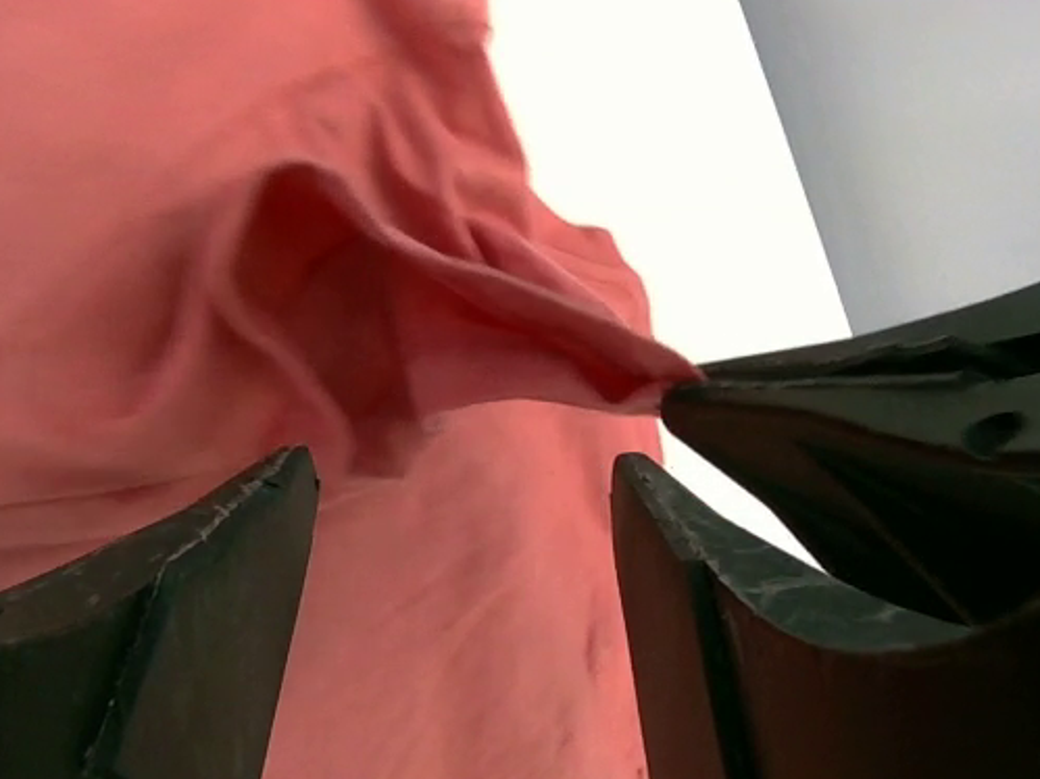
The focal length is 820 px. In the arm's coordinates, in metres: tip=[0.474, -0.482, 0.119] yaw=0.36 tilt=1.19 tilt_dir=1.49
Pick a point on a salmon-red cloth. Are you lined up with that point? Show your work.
Salmon-red cloth: pixel (192, 211)
Going straight down, the gripper lands at: (215, 467)
Error right in the image ≈ -0.012 m
Error up in the image ≈ 0.065 m
Image right, in the arm's axes = (cos(yaw), sin(yaw)) = (cos(0.36), sin(0.36)) = (0.936, 0.352)
Image up, in the arm's axes = (-sin(yaw), cos(yaw)) = (-0.352, 0.936)
Move = error right × image right + error up × image up = -0.012 × (0.936, 0.352) + 0.065 × (-0.352, 0.936) = (-0.034, 0.057) m
Goal = tip + move = (0.474, -0.482) + (-0.034, 0.057) = (0.440, -0.425) m
Distance to move = √((-0.034)² + 0.057²) = 0.066 m
Lined up (within 0.02 m)? 0.066 ≥ 0.02, so no
